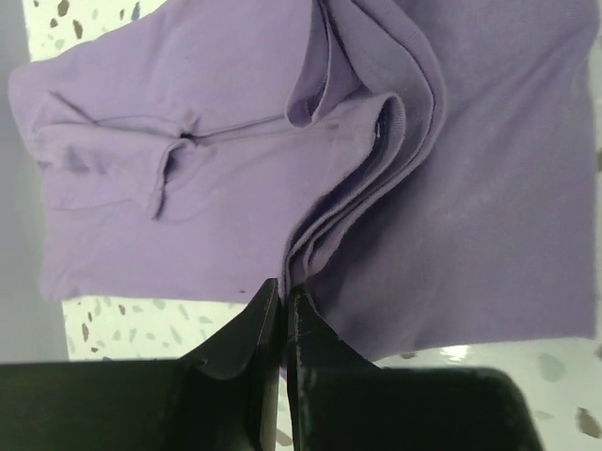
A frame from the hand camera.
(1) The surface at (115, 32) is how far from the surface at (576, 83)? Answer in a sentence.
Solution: The surface at (576, 83) and the surface at (115, 32) are 334 mm apart.
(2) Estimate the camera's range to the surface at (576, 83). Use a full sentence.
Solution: The distance from the camera to the surface at (576, 83) comes out to 159 mm.
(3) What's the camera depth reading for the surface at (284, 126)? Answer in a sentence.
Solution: The estimated depth of the surface at (284, 126) from the camera is 243 mm.
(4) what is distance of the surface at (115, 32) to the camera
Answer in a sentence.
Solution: The camera sees the surface at (115, 32) at a depth of 307 mm.
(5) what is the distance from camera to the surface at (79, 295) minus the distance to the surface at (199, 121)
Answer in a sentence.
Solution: How much farther the surface at (79, 295) is than the surface at (199, 121) from the camera: 113 mm.
